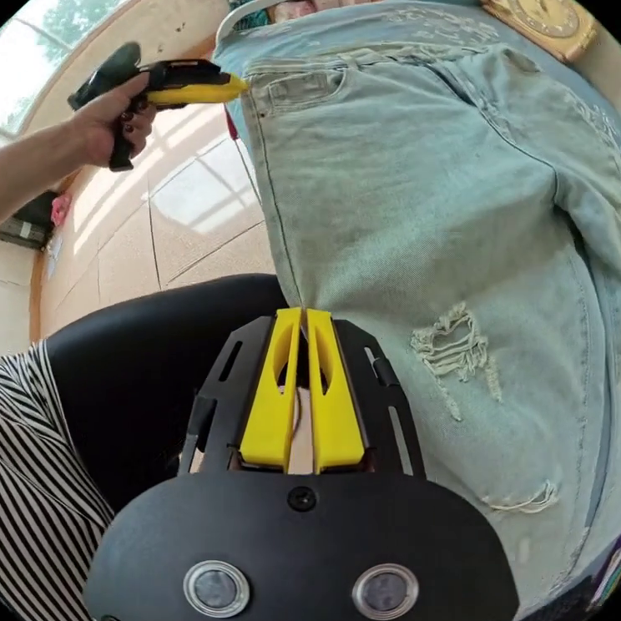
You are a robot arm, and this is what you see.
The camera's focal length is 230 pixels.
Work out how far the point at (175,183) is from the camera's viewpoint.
104.3 cm.
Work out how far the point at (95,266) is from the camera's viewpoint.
109.9 cm.
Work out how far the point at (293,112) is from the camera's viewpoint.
19.4 cm.
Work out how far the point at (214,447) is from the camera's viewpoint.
5.6 cm.
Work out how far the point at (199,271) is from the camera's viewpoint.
91.8 cm.
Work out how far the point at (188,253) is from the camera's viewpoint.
94.6 cm.
